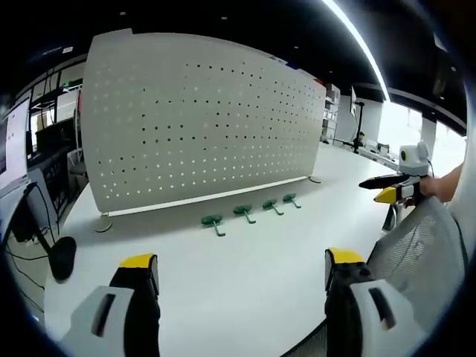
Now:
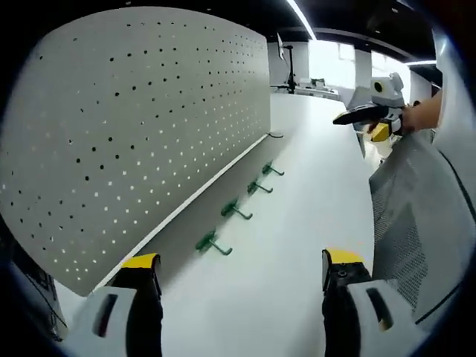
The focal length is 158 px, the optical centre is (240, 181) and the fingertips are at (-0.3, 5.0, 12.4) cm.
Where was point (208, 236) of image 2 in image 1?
[213, 218]
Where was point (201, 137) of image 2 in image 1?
[245, 154]
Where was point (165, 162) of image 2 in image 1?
[211, 158]
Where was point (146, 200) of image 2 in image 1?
[186, 176]
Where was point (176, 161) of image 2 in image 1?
[219, 162]
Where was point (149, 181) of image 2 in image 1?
[194, 166]
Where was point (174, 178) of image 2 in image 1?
[213, 173]
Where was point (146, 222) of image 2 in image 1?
[179, 191]
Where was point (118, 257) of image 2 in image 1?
[145, 202]
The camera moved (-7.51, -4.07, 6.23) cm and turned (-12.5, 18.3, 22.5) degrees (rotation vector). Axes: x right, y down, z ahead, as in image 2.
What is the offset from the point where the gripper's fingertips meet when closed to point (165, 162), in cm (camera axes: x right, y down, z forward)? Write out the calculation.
Match in image 1: (211, 158)
Lens distortion: too large to triangulate
Estimated depth ≈ 23.2 cm
Right of the camera ≈ -12.0 cm
Down from the camera ≈ -3.1 cm
From the fingertips = (right, down, depth) − fingertips = (-12.0, -3.1, 23.2) − (-0.3, 5.0, 12.4) = (-11.7, -8.1, 10.8) cm
Is that point where the fingertips would close? no
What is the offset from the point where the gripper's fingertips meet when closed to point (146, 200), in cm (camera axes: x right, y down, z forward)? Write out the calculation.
Match in image 1: (186, 176)
Lens distortion: too large to triangulate
Estimated depth ≈ 21.6 cm
Right of the camera ≈ -14.8 cm
Down from the camera ≈ 3.0 cm
From the fingertips = (right, down, depth) − fingertips = (-14.8, 3.0, 21.6) − (-0.3, 5.0, 12.4) = (-14.5, -2.0, 9.2) cm
Is that point where the fingertips would close? no
